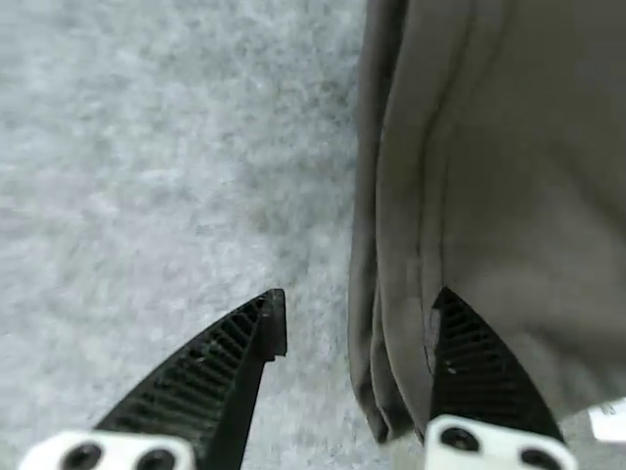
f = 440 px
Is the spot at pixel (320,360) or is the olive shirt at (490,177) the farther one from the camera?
spot at pixel (320,360)
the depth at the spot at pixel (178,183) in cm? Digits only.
11.3
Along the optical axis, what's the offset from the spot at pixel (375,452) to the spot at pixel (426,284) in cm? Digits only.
-5.7
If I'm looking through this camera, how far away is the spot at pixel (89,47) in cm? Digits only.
9.6
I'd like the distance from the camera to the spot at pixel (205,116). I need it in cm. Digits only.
10.5
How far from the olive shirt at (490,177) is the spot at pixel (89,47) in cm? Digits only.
10.2
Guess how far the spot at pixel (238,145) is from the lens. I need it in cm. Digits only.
11.0
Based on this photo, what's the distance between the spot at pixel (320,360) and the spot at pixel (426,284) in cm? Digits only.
4.8
